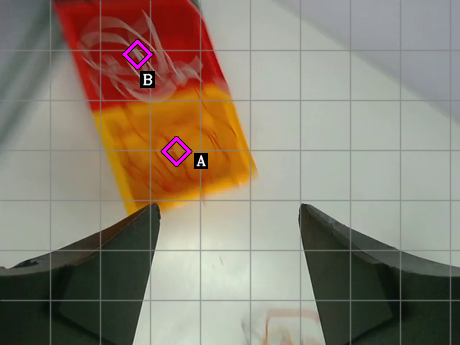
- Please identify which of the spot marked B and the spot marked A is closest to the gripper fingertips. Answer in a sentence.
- Comparing distances from the fingertips to the spot marked B and to the spot marked A, the shorter one belongs to the spot marked A.
